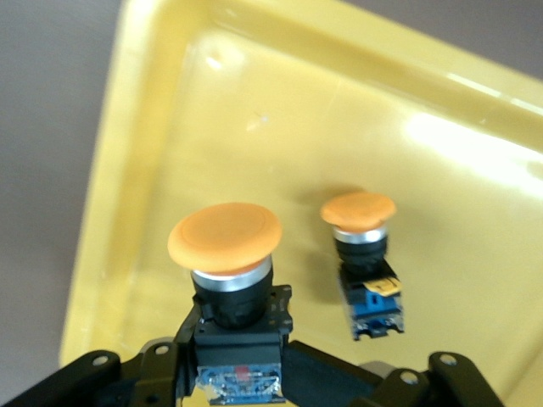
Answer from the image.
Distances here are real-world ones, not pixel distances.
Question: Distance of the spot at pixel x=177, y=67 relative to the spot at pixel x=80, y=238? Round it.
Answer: 12 cm

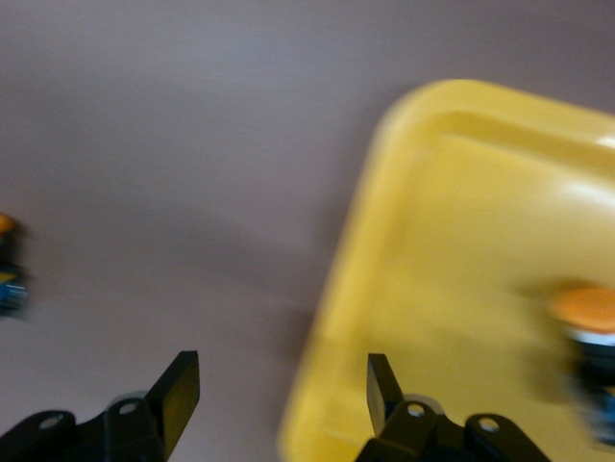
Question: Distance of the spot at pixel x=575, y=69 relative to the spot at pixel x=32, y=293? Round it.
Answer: 39 cm

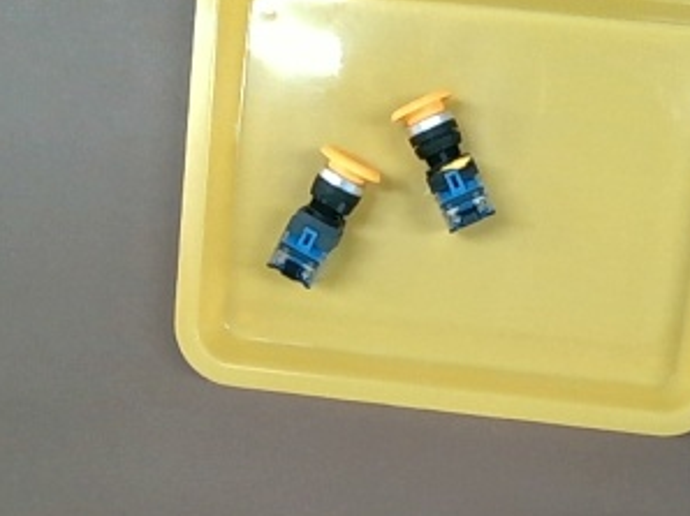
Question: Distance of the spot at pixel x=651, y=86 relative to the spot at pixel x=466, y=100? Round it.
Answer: 11 cm

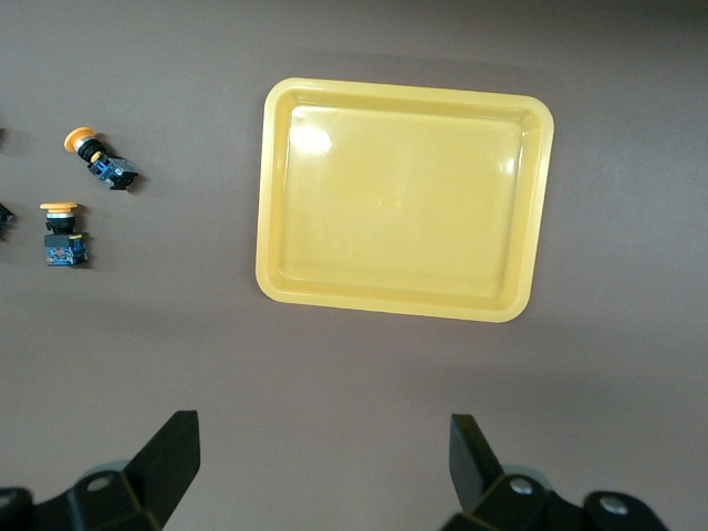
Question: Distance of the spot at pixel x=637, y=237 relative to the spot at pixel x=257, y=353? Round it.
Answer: 51 cm

